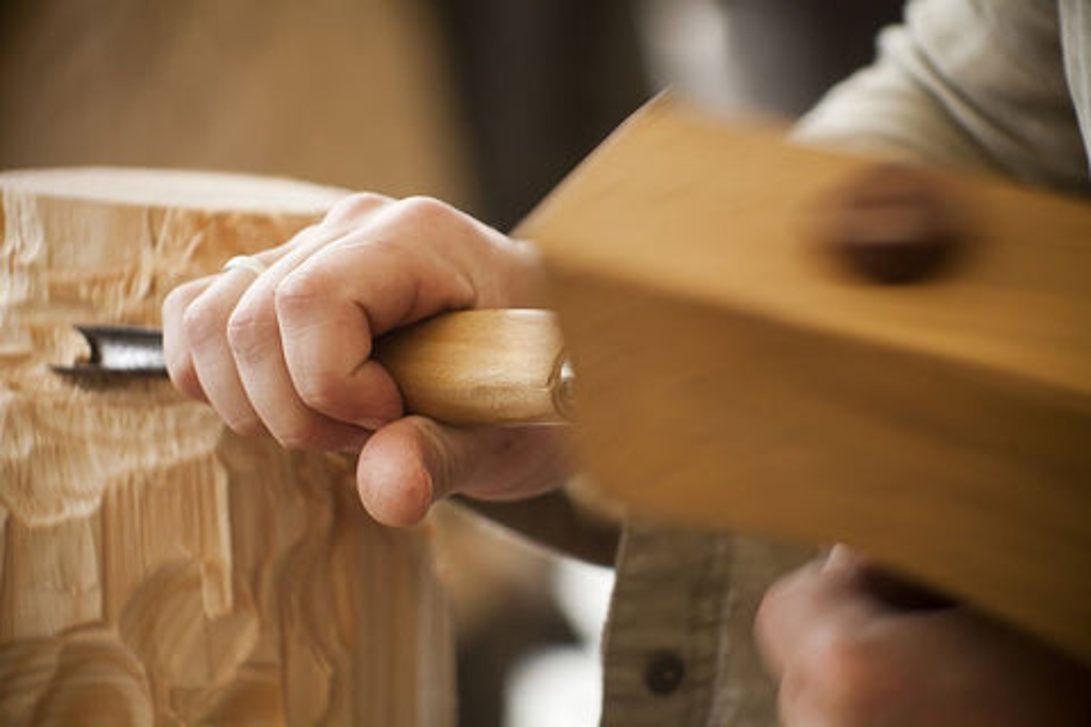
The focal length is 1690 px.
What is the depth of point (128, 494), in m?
0.731
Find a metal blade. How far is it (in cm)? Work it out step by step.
Position in the image: (119, 353)
Opposite edges: (53, 366), (162, 351)
Size in the image = √((162 − 53)² + (366 − 351)²) = 110 px
Real size ≈ 4.8 cm
Distance from the camera = focal length × real size ÷ size in the image = 1690 × 4.8 ÷ 110 = 73.7 cm
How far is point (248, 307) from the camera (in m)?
0.668
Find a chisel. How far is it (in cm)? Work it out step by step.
Position in the image: (417, 360)
Opposite edges: (53, 369), (571, 373)
Size in the image = √((571 − 53)² + (373 − 369)²) = 518 px
Real size ≈ 20.3 cm
Distance from the camera = focal length × real size ÷ size in the image = 1690 × 20.3 ÷ 518 = 66.2 cm
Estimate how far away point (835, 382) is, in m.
0.448
